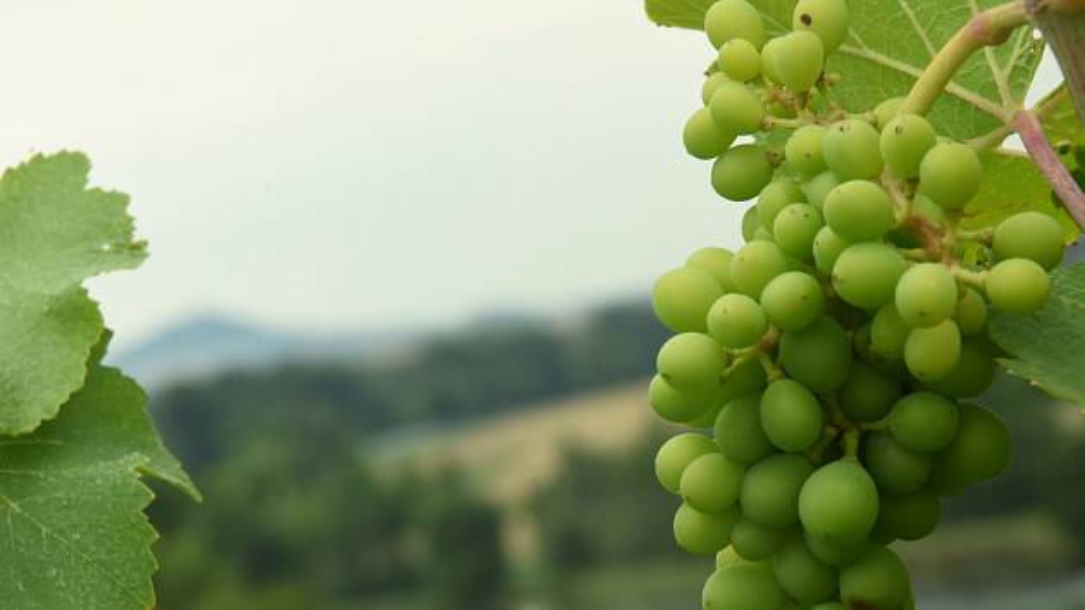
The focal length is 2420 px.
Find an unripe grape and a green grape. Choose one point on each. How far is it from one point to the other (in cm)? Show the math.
Unripe grape: pixel (839, 502), depth ≈ 36.9 cm
Green grape: pixel (972, 452), depth ≈ 37.7 cm
Offset across the image ≈ 2.3 cm
Depth offset = 37.7 - 36.9 = 0.8 cm
Straight-line distance = √(offset across the image² + depth offset²) = √(2.3² + 0.8²) = 2.4 cm
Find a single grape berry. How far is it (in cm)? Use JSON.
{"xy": [741, 173], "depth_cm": 40.0}
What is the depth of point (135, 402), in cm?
49.8
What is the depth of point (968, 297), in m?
0.37
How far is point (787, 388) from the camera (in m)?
0.38
